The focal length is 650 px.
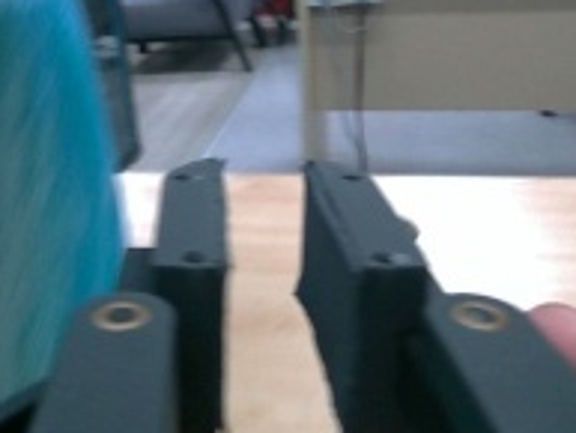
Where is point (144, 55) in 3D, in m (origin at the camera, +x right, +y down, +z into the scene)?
(-0.858, -0.964, 3.754)

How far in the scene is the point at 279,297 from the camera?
1.158 feet

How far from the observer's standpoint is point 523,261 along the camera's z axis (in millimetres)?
380

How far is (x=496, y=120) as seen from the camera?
2505 mm

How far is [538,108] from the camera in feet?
5.176

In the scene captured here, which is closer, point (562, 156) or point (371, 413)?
point (371, 413)

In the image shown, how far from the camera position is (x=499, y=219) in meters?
0.424

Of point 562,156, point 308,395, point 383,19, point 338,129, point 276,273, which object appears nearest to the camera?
point 308,395

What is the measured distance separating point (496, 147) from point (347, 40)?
927 millimetres

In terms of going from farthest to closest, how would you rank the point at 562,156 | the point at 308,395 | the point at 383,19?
the point at 562,156
the point at 383,19
the point at 308,395

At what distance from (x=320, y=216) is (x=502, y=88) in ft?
5.165

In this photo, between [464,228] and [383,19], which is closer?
[464,228]

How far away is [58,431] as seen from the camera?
54 mm

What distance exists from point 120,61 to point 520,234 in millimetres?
1751

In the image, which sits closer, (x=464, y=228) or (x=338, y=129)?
(x=464, y=228)

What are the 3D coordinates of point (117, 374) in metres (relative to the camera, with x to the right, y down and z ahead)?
(-0.016, 0.015, 0.061)

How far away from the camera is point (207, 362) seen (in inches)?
3.20

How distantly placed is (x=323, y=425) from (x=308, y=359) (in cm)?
4.1

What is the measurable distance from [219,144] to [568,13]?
1.274 meters

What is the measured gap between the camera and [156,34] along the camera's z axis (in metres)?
3.166

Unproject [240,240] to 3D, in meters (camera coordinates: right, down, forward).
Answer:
(-0.031, 0.015, 0.408)

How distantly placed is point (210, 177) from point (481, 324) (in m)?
0.055

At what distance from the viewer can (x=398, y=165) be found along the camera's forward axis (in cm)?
216.3
